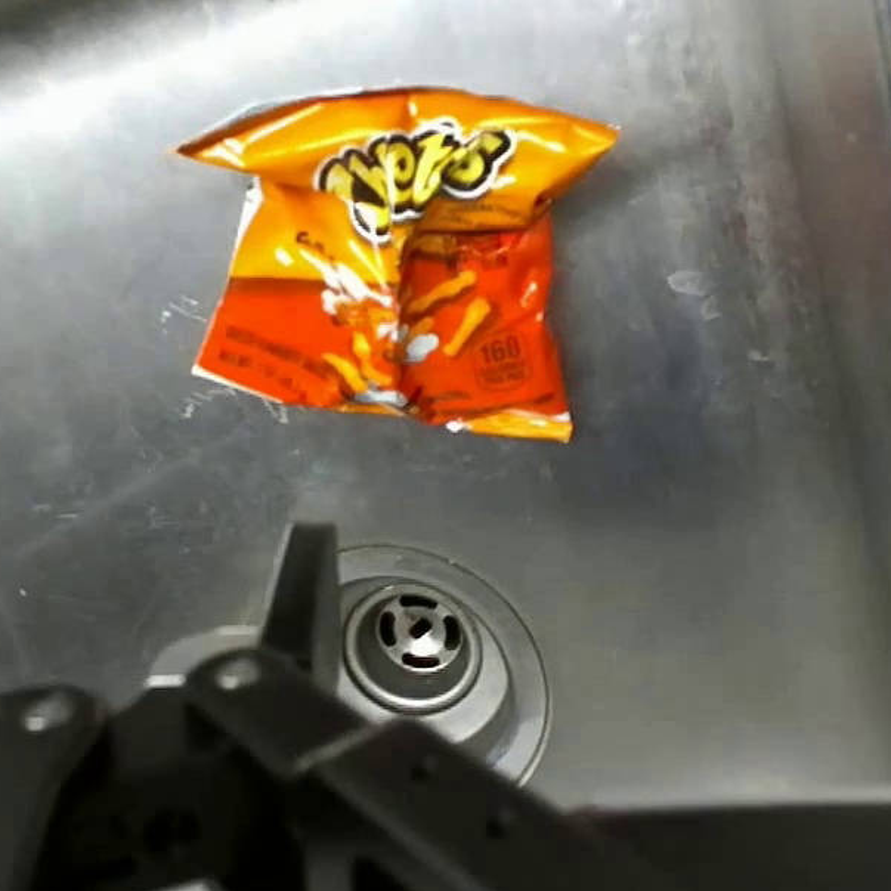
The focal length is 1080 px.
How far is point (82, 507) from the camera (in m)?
0.39
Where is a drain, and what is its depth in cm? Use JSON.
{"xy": [418, 631], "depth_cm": 40.3}
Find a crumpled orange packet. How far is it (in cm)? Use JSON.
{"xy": [404, 274], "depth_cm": 31.1}
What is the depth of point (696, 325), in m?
0.34
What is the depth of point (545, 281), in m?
0.33
